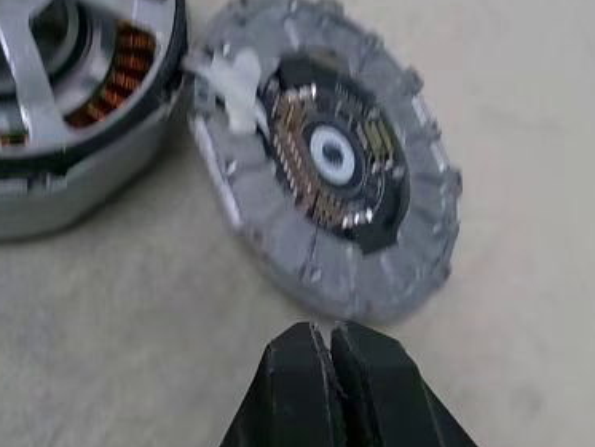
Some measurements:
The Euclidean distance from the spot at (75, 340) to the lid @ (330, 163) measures 2.9 in.
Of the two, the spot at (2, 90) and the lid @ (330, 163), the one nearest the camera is the spot at (2, 90).
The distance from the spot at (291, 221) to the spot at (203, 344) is 1.4 in.
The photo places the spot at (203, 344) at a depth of 5.6 in.
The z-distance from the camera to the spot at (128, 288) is 5.4 in.
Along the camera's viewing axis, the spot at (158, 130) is 5.3 in out.
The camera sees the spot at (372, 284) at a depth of 6.0 in.
